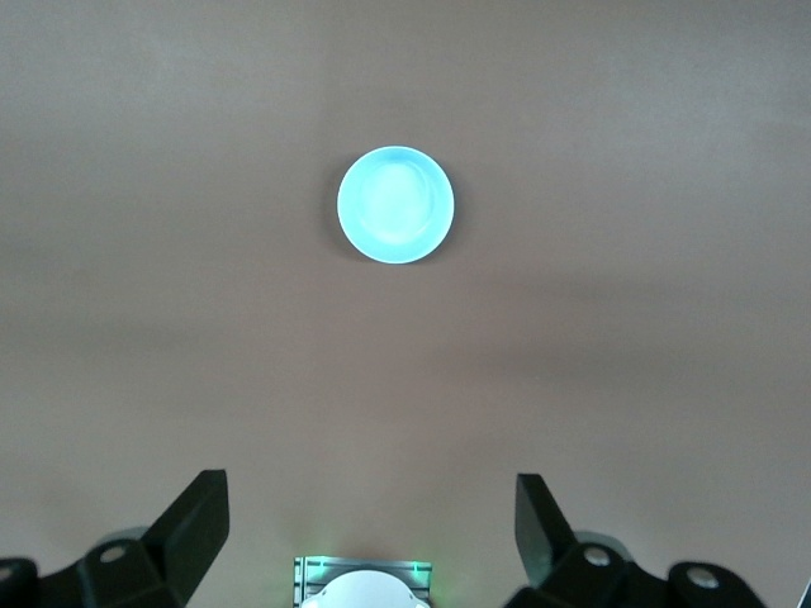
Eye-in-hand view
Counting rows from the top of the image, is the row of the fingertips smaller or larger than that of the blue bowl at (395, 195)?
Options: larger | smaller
larger
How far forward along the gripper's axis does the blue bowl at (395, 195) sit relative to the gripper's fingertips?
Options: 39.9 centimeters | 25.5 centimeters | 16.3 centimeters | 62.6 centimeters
39.9 centimeters
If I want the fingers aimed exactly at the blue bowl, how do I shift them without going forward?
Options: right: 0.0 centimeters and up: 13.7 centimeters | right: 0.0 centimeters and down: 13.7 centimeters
right: 0.0 centimeters and up: 13.7 centimeters
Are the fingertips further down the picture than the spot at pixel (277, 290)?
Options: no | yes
yes
